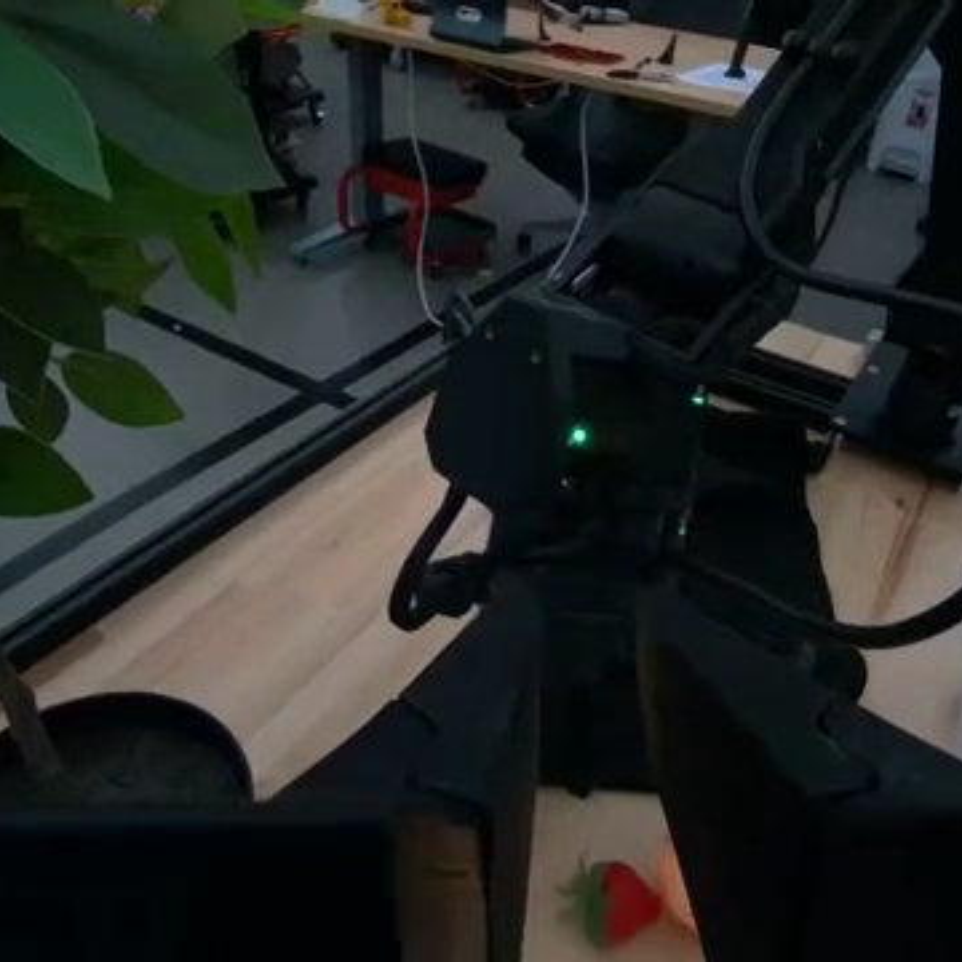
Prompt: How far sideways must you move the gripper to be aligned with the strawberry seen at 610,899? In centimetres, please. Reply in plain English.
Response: Measured left/right from the fingertips, the strawberry seen at 610,899 sits 3.4 cm to the right.

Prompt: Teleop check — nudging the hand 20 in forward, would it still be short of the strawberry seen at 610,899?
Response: nope

